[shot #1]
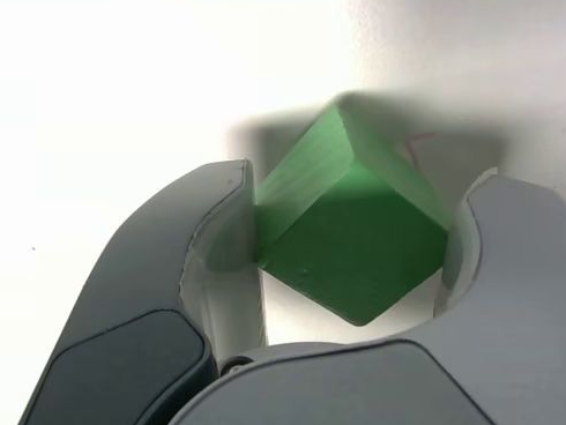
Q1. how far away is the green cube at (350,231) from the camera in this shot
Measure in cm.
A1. The distance between the lens and the green cube at (350,231) is 11.0 centimeters.

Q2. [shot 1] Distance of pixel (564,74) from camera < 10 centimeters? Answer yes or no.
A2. No.

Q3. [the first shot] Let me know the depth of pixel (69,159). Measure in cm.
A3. From where the picture was taken, pixel (69,159) is about 17.5 centimeters away.

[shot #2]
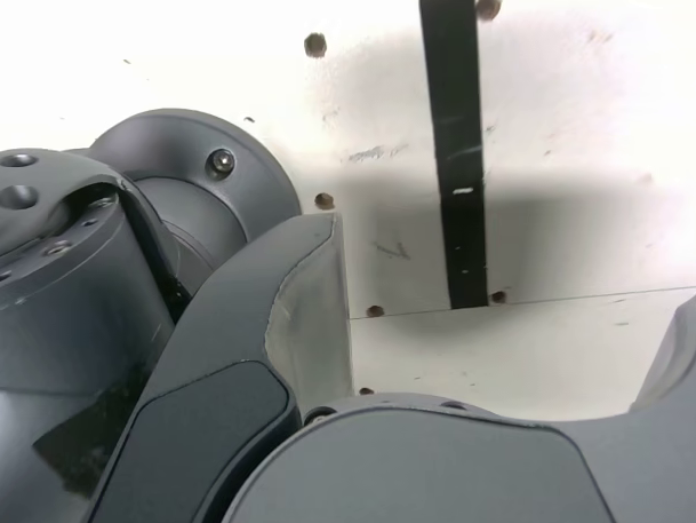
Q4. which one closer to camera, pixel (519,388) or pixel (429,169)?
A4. Out of pixel (519,388) and pixel (429,169), closest to the camera is pixel (429,169).

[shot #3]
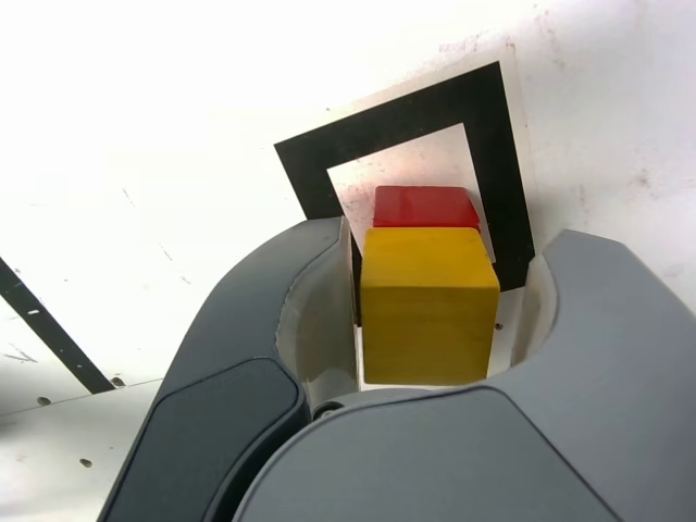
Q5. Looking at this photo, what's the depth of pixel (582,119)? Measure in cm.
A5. Along the camera's viewing axis, pixel (582,119) is 17.0 centimeters out.

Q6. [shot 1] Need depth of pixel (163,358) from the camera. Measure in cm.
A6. The depth of pixel (163,358) is 6.7 centimeters.

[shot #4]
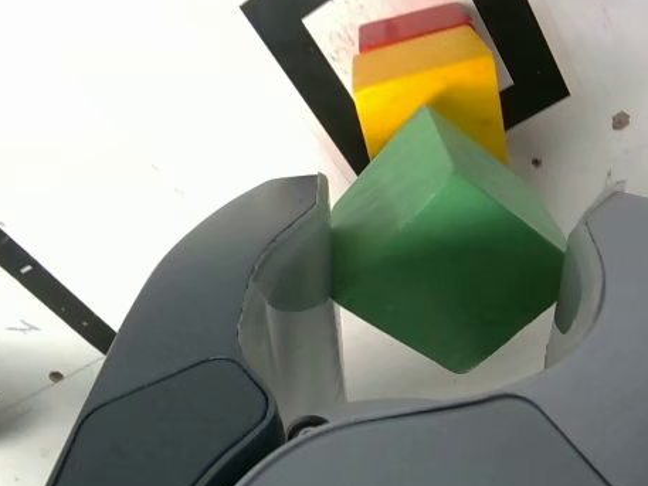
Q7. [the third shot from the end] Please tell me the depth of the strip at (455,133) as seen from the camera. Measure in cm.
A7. The camera sees the strip at (455,133) at a depth of 18.6 centimeters.

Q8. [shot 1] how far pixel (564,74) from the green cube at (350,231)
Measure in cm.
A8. The distance from pixel (564,74) to the green cube at (350,231) is 8.6 centimeters.

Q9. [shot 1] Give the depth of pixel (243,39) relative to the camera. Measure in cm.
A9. The distance from the camera to pixel (243,39) is 14.3 centimeters.

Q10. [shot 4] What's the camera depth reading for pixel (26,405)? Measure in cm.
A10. The estimated depth of pixel (26,405) from the camera is 35.8 centimeters.

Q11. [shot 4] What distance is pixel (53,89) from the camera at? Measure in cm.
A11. The depth of pixel (53,89) is 24.3 centimeters.

